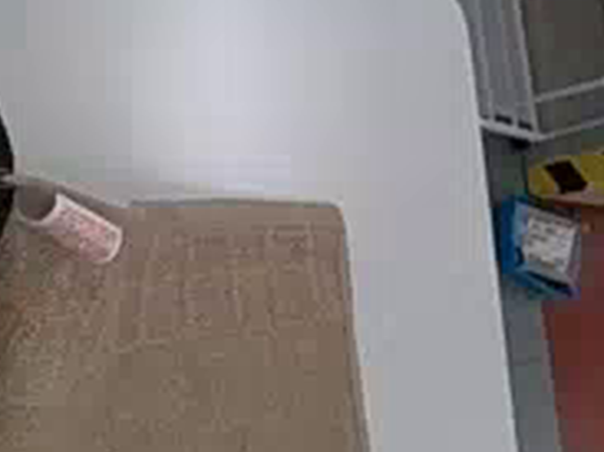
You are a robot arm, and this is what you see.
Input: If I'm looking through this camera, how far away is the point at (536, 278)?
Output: 2073 millimeters
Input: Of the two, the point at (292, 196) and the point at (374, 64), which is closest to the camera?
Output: the point at (292, 196)
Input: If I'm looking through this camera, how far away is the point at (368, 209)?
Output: 484 millimeters
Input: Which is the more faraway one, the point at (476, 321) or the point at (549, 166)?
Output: the point at (549, 166)
